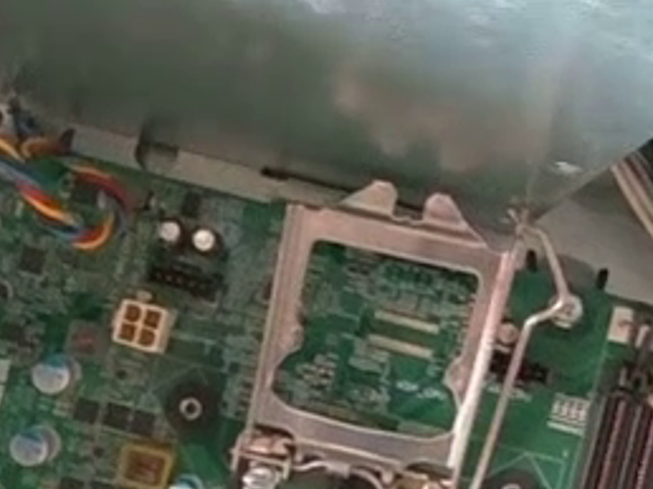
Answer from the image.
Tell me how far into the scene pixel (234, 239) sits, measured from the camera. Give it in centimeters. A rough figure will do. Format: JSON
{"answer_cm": 23}

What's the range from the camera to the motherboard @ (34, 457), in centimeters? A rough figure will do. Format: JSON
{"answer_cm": 22}

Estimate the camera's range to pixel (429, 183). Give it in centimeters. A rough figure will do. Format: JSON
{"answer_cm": 20}

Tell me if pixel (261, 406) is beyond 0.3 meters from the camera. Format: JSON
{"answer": false}

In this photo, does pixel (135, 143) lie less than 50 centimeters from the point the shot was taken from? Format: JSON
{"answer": true}

